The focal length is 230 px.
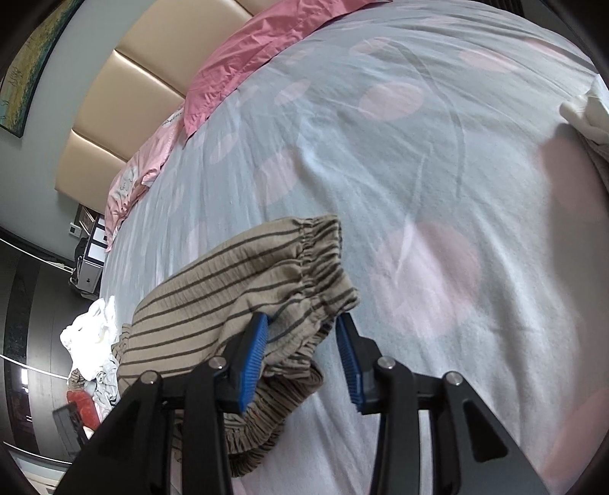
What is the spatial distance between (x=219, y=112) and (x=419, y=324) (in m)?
0.579

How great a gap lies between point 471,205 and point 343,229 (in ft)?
0.295

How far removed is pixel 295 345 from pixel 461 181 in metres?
0.142

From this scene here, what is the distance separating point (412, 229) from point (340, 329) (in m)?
0.077

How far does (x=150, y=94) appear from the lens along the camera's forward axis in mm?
662

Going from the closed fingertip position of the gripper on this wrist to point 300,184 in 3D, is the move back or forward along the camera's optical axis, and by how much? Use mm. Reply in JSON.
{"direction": "forward", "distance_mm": 76}

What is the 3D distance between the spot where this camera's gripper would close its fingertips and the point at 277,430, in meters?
0.096

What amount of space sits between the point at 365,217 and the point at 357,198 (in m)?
0.019

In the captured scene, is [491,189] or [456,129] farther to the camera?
[456,129]

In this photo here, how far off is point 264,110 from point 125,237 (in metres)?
0.682

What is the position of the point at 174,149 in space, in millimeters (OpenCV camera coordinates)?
(-409, -342, 617)

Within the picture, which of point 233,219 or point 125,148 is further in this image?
point 125,148

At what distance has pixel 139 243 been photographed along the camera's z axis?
1.628 ft

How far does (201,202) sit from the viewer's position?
32.0 centimetres

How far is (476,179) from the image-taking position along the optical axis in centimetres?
11.3

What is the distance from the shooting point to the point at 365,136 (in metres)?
0.180

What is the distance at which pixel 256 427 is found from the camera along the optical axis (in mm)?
127

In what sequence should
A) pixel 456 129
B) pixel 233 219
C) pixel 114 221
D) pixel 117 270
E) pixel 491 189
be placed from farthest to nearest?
pixel 114 221
pixel 117 270
pixel 233 219
pixel 456 129
pixel 491 189

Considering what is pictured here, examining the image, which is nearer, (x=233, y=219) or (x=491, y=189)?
(x=491, y=189)

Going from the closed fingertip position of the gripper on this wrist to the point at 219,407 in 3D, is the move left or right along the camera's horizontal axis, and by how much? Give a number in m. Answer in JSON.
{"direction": "left", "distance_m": 0.026}

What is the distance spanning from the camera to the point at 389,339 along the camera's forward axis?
11.9 cm

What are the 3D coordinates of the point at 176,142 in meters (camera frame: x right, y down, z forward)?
(-0.421, -0.383, 0.642)

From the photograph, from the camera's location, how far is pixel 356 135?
0.609 ft

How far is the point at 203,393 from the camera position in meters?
0.059

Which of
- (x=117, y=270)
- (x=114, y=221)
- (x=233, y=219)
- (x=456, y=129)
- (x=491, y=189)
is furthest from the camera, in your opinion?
(x=114, y=221)

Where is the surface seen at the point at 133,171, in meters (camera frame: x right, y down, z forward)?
(-0.719, -0.364, 0.765)

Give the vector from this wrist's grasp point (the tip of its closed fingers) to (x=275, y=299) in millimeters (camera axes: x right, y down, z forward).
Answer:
(-15, -14, -7)
